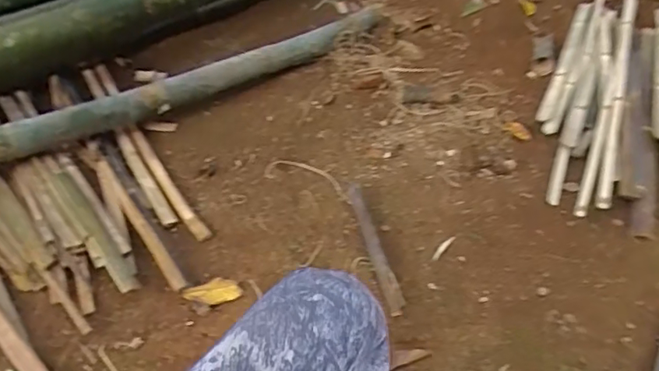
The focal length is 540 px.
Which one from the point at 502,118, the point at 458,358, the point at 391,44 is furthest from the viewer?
the point at 391,44

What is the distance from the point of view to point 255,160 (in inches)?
52.90

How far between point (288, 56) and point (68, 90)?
660 millimetres

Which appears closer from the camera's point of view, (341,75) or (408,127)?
(408,127)

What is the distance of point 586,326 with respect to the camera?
968 mm

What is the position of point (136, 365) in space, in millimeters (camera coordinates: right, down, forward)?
(-318, 296, 895)

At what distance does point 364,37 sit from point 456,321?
107.3cm

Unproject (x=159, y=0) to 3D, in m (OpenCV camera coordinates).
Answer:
(-0.533, -0.579, 1.700)

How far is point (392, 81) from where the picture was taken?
1.562 metres

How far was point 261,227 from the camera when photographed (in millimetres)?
1112

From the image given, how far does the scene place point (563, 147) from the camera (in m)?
1.331

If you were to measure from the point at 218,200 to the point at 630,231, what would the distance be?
2.881 ft

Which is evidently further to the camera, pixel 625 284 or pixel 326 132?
pixel 326 132

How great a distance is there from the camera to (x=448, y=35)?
179.1 centimetres

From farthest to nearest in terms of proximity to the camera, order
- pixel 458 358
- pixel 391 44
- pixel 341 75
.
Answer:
pixel 391 44 > pixel 341 75 > pixel 458 358

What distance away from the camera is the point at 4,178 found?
48.17 inches

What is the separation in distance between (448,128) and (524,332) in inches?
24.61

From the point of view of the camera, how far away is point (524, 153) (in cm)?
134.3

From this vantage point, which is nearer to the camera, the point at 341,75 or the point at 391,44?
the point at 341,75

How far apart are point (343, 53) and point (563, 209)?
0.847 metres

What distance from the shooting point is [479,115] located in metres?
1.458

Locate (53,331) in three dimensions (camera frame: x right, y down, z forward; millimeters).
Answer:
(-490, 259, 964)

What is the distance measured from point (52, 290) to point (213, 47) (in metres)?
1.183
